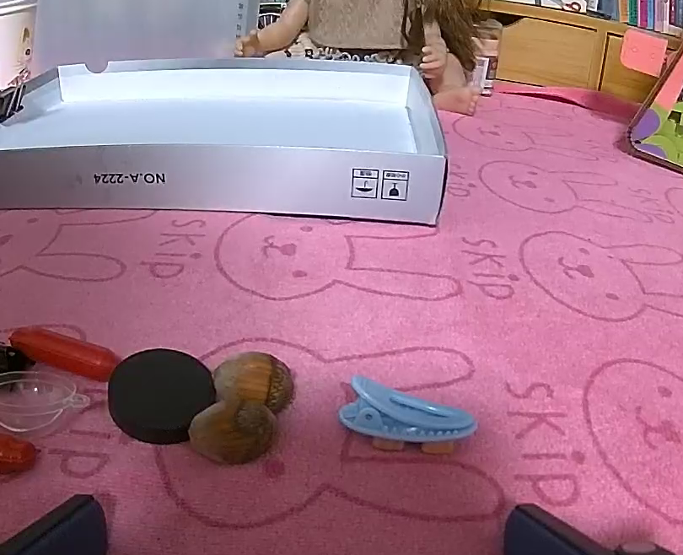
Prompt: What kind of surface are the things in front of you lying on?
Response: They are lying on a pink cloth printed with rabbit outlines and the word "SKIP".

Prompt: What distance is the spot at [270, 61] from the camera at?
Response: Approx. 47.9 centimetres.

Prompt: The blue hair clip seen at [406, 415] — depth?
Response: Approx. 17.3 centimetres.

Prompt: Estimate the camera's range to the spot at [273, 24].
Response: Approx. 52.5 centimetres.

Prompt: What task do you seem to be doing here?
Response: You may be about to pick up or sort the small items in front of you, but you aren't holding anything yet, so the exact task isn't clear.

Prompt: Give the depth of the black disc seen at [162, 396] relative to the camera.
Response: Approx. 17.7 centimetres.

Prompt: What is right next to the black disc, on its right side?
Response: Two brown, nut-like objects

